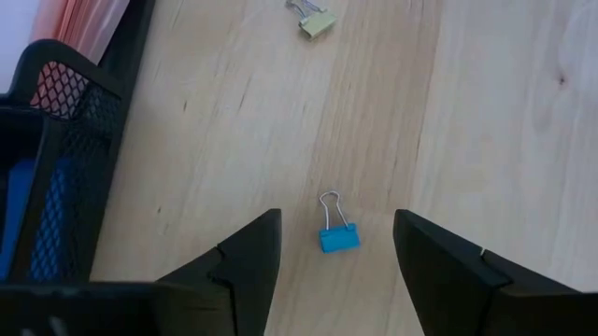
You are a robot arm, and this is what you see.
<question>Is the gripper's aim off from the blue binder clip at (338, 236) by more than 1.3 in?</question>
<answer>no</answer>
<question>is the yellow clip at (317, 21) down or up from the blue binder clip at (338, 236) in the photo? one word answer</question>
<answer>up</answer>
